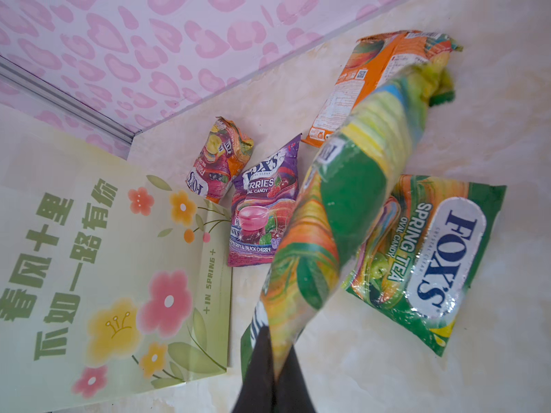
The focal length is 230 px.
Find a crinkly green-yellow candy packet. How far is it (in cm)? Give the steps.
Location: (422, 251)
Opposite edges: (393, 320), (449, 179)
Apparent size = √((449 − 393)² + (320 − 179)²) = 152 px
Real size ≈ 12.8 cm
Depth = focal length × real size ÷ apparent size = 230 × 12.8 ÷ 152 = 19.4 cm
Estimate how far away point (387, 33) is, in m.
0.29
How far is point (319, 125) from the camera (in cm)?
31.9
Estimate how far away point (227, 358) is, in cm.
31.0
